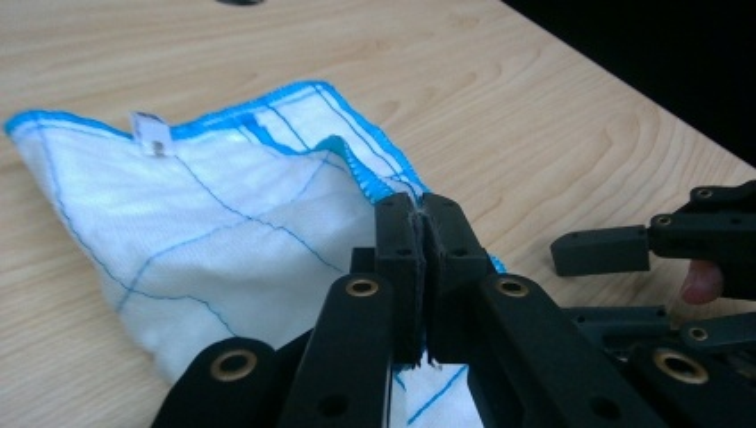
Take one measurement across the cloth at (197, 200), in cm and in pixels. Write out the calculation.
Real size ~ 15.6 cm
Endpoints: (93, 263), (353, 109)
Size in the image = sqrt((353 - 93)**2 + (263 - 109)**2) = 302 px
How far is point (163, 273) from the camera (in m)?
0.14
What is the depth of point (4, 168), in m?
0.17
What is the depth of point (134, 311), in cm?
14.0
